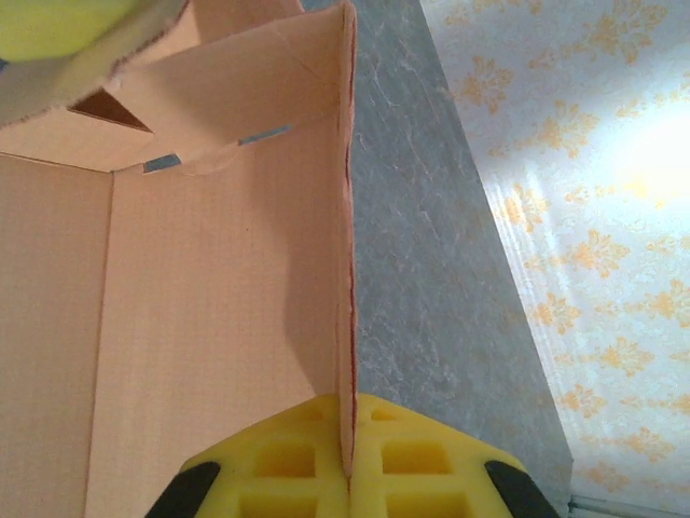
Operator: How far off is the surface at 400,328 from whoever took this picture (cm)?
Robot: 30.9 cm.
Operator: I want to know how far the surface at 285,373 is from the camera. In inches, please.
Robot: 4.2 in.
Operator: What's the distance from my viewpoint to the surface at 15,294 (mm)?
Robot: 111 mm.
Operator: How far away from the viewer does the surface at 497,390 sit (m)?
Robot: 0.432 m.
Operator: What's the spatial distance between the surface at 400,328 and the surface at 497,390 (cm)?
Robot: 18.9 cm.
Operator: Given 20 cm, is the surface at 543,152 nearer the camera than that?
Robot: No.
